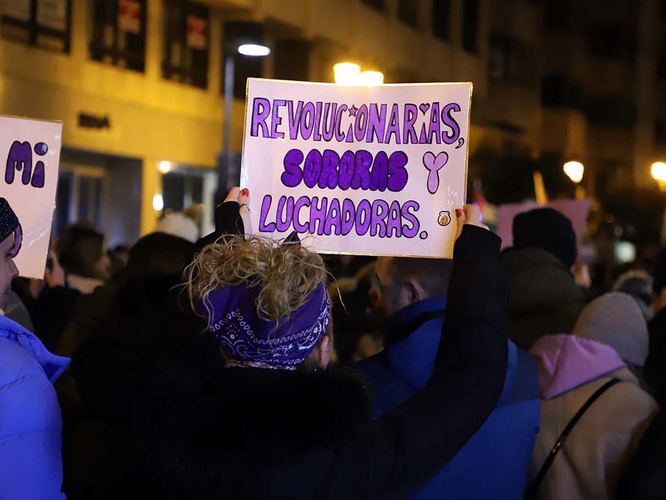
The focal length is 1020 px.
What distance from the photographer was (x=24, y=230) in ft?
13.0

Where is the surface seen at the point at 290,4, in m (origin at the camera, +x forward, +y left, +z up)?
(22.82, 0.96, 5.49)

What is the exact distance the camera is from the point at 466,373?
255cm

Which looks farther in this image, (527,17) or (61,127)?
(527,17)

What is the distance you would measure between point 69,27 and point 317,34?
7.09 metres

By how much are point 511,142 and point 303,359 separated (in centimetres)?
3485

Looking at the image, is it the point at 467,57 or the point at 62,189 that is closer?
the point at 62,189

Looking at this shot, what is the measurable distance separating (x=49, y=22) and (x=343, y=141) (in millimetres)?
15562

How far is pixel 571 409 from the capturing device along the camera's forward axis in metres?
3.66

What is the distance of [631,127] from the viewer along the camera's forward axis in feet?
156

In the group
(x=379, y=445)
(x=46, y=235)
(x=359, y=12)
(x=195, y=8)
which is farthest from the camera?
(x=359, y=12)

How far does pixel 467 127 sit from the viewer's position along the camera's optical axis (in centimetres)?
354

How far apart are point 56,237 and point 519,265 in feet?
51.6

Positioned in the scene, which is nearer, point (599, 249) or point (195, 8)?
point (195, 8)

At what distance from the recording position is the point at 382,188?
3693 mm

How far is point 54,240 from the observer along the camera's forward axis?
1300cm

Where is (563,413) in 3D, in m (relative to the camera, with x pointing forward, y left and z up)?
(3.67, -0.83, -0.59)

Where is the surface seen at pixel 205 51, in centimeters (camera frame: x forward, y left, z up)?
(2198, 275, 427)

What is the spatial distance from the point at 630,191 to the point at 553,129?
409 centimetres

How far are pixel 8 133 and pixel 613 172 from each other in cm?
4581

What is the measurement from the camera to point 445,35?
1194 inches

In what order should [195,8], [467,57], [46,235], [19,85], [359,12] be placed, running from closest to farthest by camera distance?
[46,235] → [19,85] → [195,8] → [359,12] → [467,57]

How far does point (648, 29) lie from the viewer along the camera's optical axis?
49.8 m
